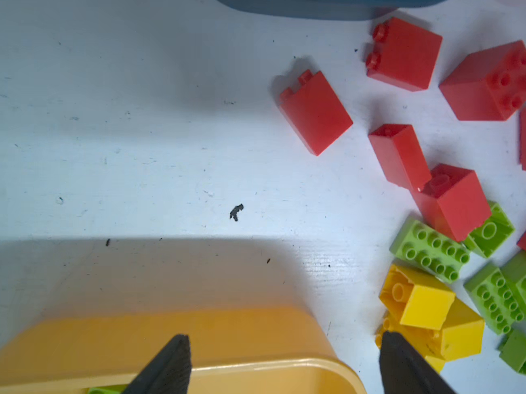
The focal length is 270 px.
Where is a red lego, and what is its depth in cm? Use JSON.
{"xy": [493, 82], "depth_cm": 16.6}
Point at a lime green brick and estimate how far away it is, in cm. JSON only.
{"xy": [423, 247], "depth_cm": 21.8}
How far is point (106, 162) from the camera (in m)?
0.17
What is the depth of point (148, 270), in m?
0.19
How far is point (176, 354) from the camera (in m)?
0.08
